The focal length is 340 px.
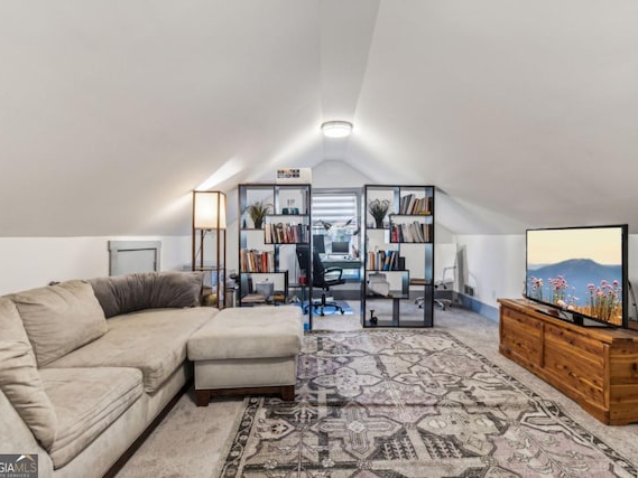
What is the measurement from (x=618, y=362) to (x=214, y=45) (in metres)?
2.99

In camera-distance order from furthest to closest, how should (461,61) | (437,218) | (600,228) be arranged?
(437,218), (600,228), (461,61)

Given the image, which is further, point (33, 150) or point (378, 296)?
point (378, 296)

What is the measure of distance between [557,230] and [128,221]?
12.7 ft

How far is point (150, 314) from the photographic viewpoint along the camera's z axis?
3.01 metres

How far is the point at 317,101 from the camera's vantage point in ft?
10.9

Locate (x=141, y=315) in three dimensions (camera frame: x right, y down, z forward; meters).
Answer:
(-1.52, 0.66, 2.98)

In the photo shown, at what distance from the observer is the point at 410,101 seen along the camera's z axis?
2.73 meters

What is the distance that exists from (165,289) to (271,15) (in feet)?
8.29

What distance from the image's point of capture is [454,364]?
308cm

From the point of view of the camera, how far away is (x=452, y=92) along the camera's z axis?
229 centimetres

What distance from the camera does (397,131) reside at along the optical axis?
3471 millimetres

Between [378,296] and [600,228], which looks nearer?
[600,228]

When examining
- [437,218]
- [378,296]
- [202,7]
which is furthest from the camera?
[437,218]

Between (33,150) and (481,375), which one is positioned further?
(481,375)

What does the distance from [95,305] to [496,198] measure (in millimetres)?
3666

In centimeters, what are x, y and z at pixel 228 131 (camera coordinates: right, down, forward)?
(-78, -93, 297)

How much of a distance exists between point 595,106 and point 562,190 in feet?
3.47

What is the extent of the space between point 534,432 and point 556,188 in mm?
1729

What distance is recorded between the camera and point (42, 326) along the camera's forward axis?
1960 millimetres

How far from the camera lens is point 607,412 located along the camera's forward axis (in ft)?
6.72

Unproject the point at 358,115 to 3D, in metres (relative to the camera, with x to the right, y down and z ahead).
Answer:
(0.43, -1.34, 3.72)

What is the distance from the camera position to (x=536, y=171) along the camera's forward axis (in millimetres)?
2535
